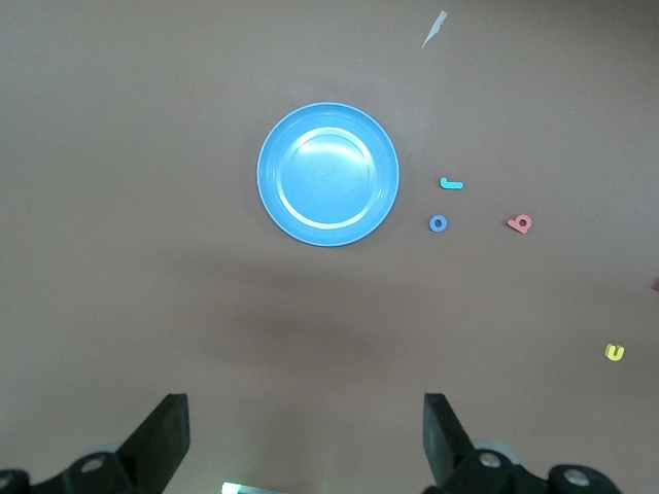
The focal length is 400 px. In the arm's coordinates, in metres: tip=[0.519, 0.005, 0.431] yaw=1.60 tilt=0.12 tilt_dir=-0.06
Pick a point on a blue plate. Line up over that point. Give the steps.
Blue plate: at (327, 162)
Spot straight below the gripper: (328, 234)
Gap right in the picture ≈ 0.002 m
Gap up in the picture ≈ 0.103 m
Picture right, in the arm's axes = (cos(yaw), sin(yaw)) = (cos(1.60), sin(1.60)) = (-0.029, 1.000)
Picture up, in the arm's axes = (-sin(yaw), cos(yaw)) = (-1.000, -0.029)
Move = gap right × picture right + gap up × picture up = 0.002 × (-0.029, 1.000) + 0.103 × (-1.000, -0.029) = (-0.103, -0.001) m
Target = tip + move = (0.519, 0.005) + (-0.103, -0.001) = (0.416, 0.004) m
Length of the move = √((-0.103)² + (-0.001)²) = 0.103 m
Lined up already (within 0.02 m)? 0.103 ≥ 0.02, so no
